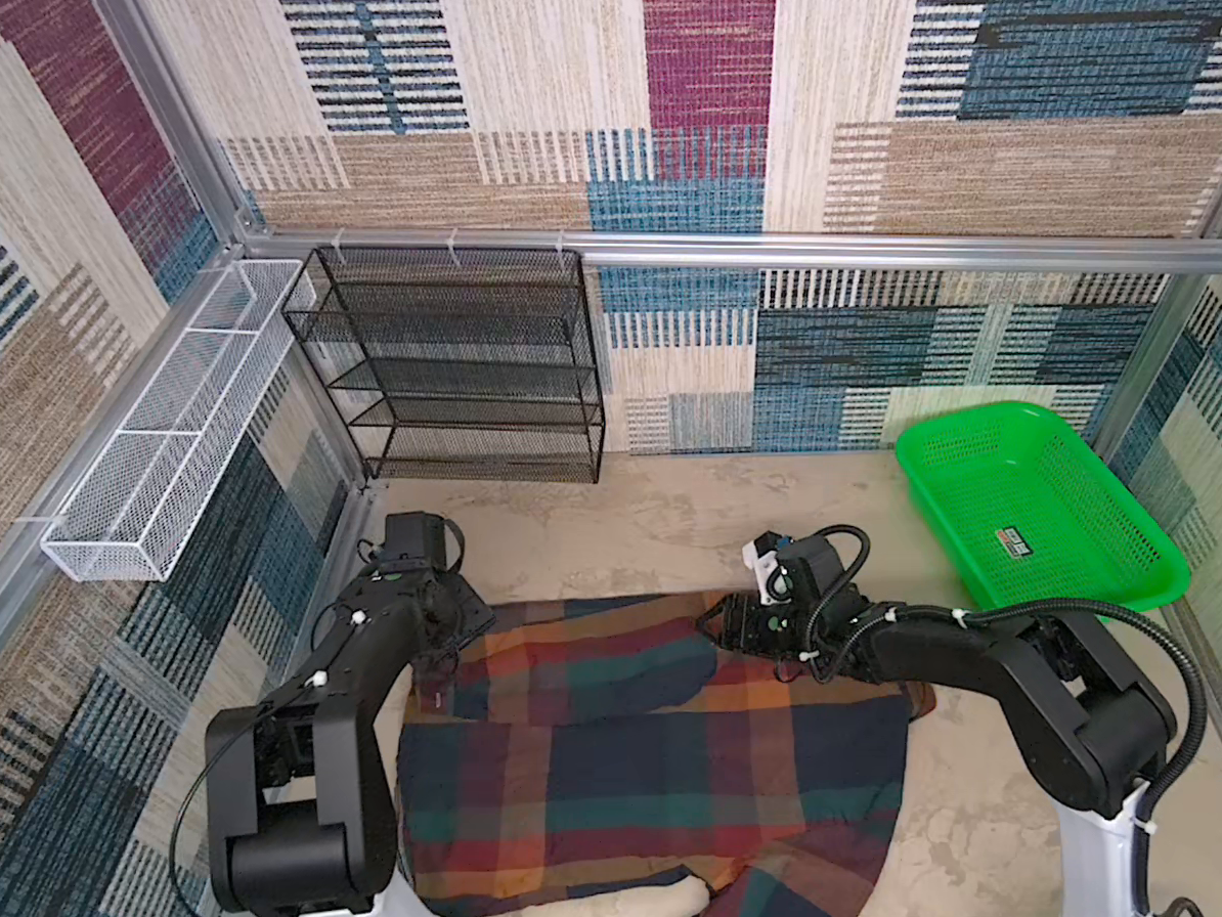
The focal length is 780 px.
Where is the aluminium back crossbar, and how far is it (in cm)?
(1213, 251), 96.3 cm
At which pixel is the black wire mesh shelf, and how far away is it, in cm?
(438, 362), 112.8 cm
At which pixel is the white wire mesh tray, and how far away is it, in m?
(146, 493), 0.731 m
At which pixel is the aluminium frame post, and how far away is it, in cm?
(1213, 239), 96.3 cm
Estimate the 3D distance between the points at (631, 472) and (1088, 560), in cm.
68.5
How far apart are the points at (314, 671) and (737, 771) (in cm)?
51.4
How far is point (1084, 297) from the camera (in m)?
1.069
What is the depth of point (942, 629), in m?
0.654
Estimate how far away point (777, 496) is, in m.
1.193
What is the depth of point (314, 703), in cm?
49.5
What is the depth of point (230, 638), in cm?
92.8
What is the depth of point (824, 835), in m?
0.848
